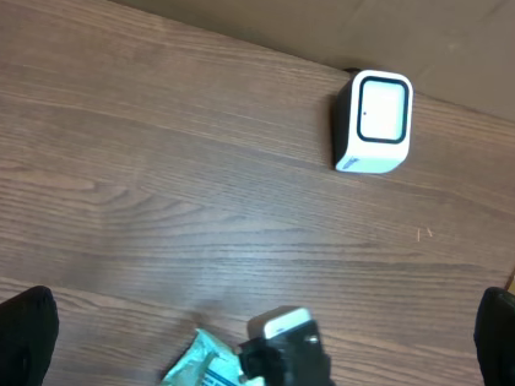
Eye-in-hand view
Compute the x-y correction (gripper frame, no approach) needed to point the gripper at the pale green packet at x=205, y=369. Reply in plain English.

To center the pale green packet at x=205, y=369 on the tool axis, the gripper moves 2.4 in to the left and 12.5 in down.

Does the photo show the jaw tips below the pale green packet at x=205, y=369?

No.

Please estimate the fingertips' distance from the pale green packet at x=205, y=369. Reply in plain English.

The gap between the jaw tips and the pale green packet at x=205, y=369 is about 15.4 in.

